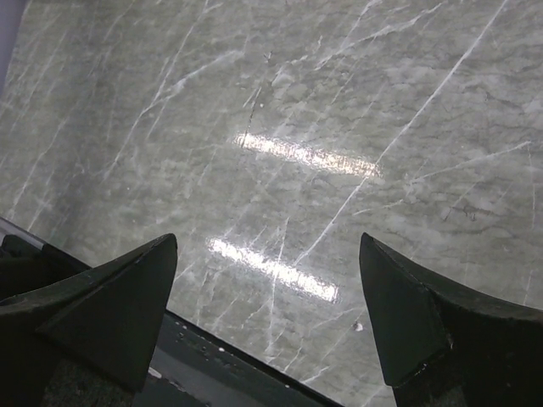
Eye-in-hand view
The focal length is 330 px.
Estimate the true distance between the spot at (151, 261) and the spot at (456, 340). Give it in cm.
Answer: 9.8
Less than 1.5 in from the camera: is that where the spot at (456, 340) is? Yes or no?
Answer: No
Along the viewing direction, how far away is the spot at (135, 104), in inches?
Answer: 17.4
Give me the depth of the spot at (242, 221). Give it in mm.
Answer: 361
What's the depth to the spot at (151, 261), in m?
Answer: 0.120
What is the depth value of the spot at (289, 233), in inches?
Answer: 13.3
